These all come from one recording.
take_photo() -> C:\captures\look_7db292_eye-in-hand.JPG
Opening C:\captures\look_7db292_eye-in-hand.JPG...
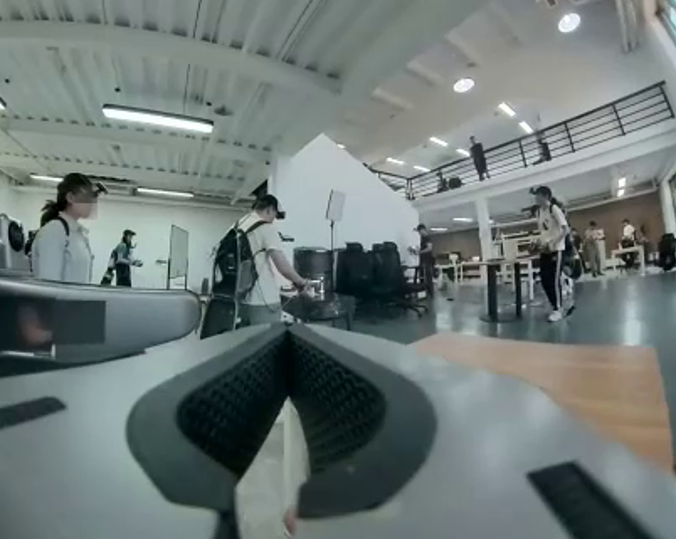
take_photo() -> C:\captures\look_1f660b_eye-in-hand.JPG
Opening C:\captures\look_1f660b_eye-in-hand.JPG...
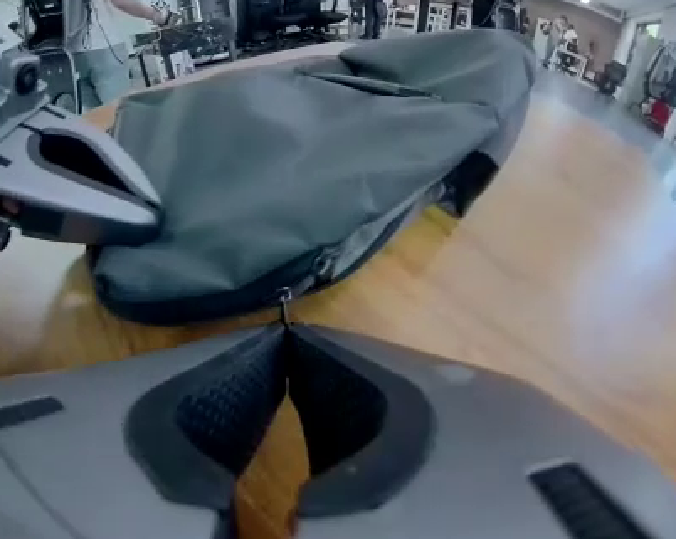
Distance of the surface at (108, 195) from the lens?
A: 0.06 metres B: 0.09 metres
B
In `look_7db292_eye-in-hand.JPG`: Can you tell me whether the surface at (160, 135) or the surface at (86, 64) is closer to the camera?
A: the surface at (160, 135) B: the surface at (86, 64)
B
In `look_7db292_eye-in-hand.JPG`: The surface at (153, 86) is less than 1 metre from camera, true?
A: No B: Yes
A
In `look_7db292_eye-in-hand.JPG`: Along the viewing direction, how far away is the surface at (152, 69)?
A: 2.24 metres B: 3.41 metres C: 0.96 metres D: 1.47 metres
D
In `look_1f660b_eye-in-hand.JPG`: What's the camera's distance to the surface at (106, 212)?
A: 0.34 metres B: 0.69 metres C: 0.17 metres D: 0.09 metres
D
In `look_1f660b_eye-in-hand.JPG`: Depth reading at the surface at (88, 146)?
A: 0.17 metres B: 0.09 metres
B
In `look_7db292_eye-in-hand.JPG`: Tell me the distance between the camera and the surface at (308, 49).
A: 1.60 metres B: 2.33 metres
A
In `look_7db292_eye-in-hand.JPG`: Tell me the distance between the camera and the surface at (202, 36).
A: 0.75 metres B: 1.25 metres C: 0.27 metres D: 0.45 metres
B
